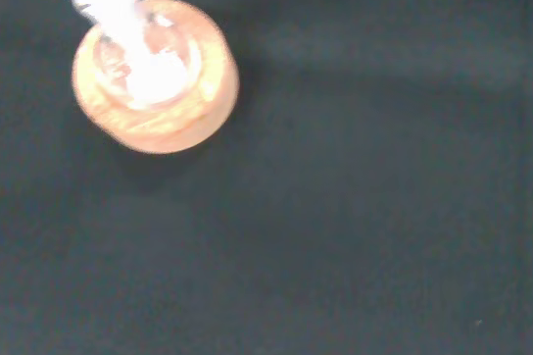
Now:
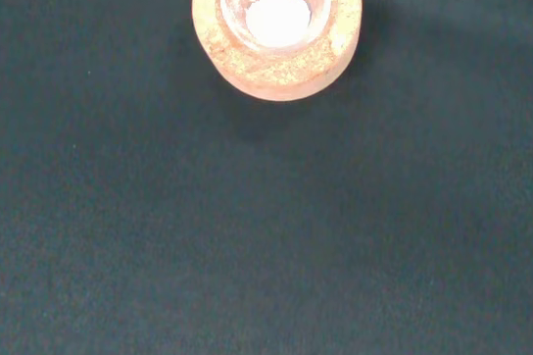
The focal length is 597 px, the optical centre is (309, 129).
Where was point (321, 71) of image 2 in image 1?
[196, 117]
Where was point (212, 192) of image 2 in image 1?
[114, 244]
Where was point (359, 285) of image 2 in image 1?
[258, 310]
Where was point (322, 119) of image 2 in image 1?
[211, 162]
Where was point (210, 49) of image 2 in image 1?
[92, 111]
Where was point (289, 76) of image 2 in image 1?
[168, 125]
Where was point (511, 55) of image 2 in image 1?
[373, 83]
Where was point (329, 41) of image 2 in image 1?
[200, 90]
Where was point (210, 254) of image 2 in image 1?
[116, 302]
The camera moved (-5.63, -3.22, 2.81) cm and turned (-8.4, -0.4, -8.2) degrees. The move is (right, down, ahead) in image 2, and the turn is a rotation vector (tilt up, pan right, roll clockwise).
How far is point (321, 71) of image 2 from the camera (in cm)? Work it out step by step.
Match in image 1: (196, 117)
Lens distortion: small
Corrected for the turn = (196, 117) rotated by (8.4, 0.4, 8.2) degrees = (208, 13)
Parallax in x = 208 - 321 = -113 px
Pixels from centre = 208 - 309 = -101 px
Depth = (focal length * move right - pixels from centre * move ahead) / parallax = (597 * (-5.63) - (-101) * 2.81) / (-113) = (-3361.11 - (-283.81)) / (-113) = -3077.3 / (-113) = 27.2 cm
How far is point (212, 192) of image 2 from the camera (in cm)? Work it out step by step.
Match in image 1: (114, 244)
Lens distortion: small
Corrected for the turn = (114, 244) rotated by (8.4, 0.4, 8.2) degrees = (113, 127)
Parallax in x = 113 - 212 = -99 px
Pixels from centre = 113 - 309 = -196 px
Depth = (focal length * move right - pixels from centre * move ahead) / parallax = (597 * (-5.63) - (-196) * 2.81) / (-99) = (-3361.11 - (-550.76)) / (-99) = -2810.35 / (-99) = 28.4 cm
